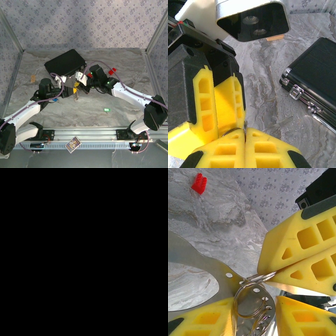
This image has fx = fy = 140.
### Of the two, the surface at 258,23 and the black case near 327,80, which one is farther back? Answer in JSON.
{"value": "black case near 327,80"}

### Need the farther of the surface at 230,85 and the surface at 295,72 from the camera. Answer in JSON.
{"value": "surface at 295,72"}

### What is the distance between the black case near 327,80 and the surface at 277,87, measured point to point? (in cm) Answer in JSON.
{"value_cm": 11.7}

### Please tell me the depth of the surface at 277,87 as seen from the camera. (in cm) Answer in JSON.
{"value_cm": 37.2}

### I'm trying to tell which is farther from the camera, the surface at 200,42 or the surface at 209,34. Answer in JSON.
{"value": "surface at 209,34"}

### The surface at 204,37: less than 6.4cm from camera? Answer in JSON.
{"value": false}

